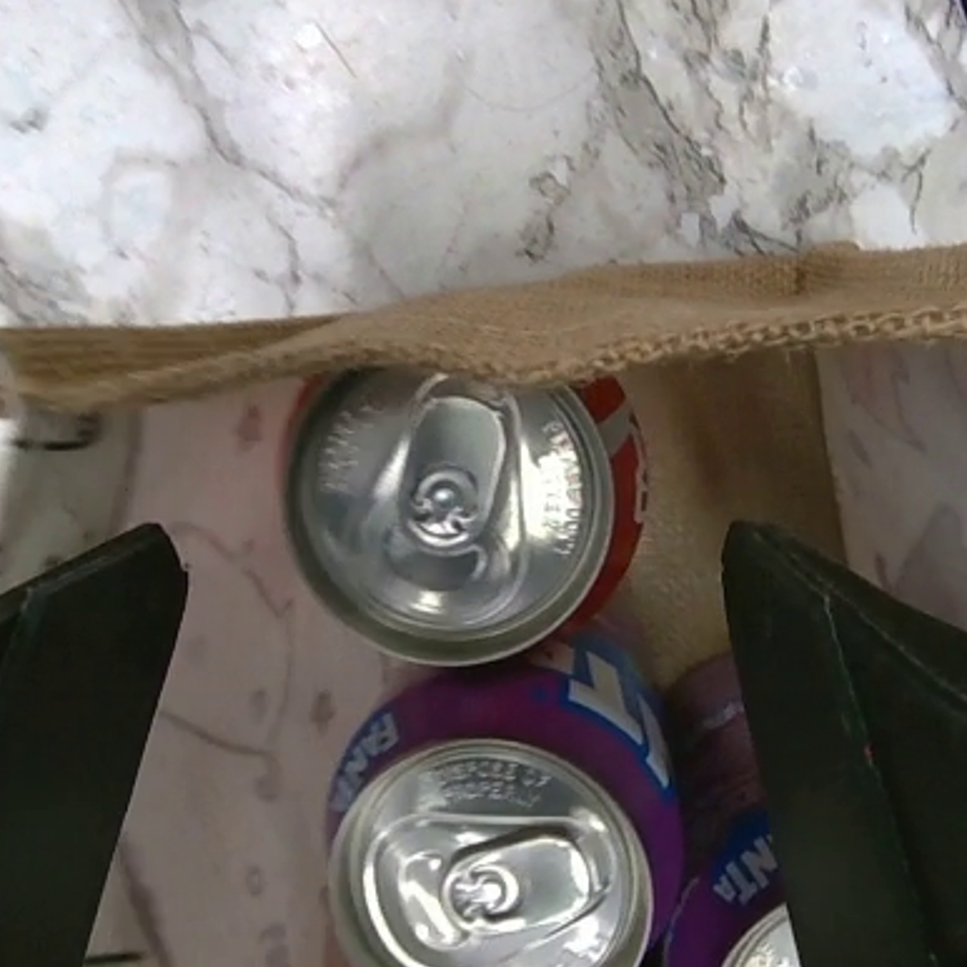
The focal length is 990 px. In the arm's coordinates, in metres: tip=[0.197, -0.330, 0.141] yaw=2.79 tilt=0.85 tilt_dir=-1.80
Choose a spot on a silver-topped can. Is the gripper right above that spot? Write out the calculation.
Silver-topped can: at (464, 512)
Spot straight below the gripper: (457, 539)
Offset right in the picture ~ 0.002 m
Offset up in the picture ~ 0.004 m
Picture right, in the arm's axes = (cos(yaw), sin(yaw)) = (cos(2.79), sin(2.79)) = (-0.939, 0.344)
Picture up, in the arm's axes = (-sin(yaw), cos(yaw)) = (-0.344, -0.939)
Move = offset right * picture right + offset up * picture up = 0.002 * (-0.939, 0.344) + 0.004 * (-0.344, -0.939) = (-0.003, -0.003) m
New position = tip + move = (0.197, -0.330) + (-0.003, -0.003) = (0.194, -0.333) m
Distance to move = sqrt((-0.003)**2 + (-0.003)**2) = 0.004 m
Lined up (within 0.02 m)? 0.004 < 0.02, so yes
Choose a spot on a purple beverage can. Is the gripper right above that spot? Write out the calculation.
Purple beverage can: at (502, 800)
Spot straight below the gripper: (457, 539)
Offset right in the picture ~ 0.007 m
Offset up in the picture ~ -0.044 m
Picture right, in the arm's axes = (cos(yaw), sin(yaw)) = (cos(2.79), sin(2.79)) = (-0.939, 0.344)
Picture up, in the arm's axes = (-sin(yaw), cos(yaw)) = (-0.344, -0.939)
Move = offset right * picture right + offset up * picture up = 0.007 * (-0.939, 0.344) + (-0.044) * (-0.344, -0.939) = (0.009, 0.044) m
New position = tip + move = (0.197, -0.330) + (0.009, 0.044) = (0.206, -0.286) m
Distance to move = sqrt(0.009**2 + 0.044**2) = 0.045 m
Lined up (within 0.02 m)? 0.045 >= 0.02, so no
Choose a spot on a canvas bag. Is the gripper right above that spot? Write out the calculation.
Canvas bag: at (802, 392)
Spot straight below the gripper: (457, 539)
Offset right in the picture ~ 0.072 m
Offset up in the picture ~ 0.023 m
Picture right, in the arm's axes = (cos(yaw), sin(yaw)) = (cos(2.79), sin(2.79)) = (-0.939, 0.344)
Picture up, in the arm's axes = (-sin(yaw), cos(yaw)) = (-0.344, -0.939)
Move = offset right * picture right + offset up * picture up = 0.072 * (-0.939, 0.344) + 0.023 * (-0.344, -0.939) = (-0.076, 0.003) m
New position = tip + move = (0.197, -0.330) + (-0.076, 0.003) = (0.121, -0.327) m
Distance to move = sqrt((-0.076)**2 + 0.003**2) = 0.076 m
Lined up (within 0.02 m)? 0.076 >= 0.02, so no
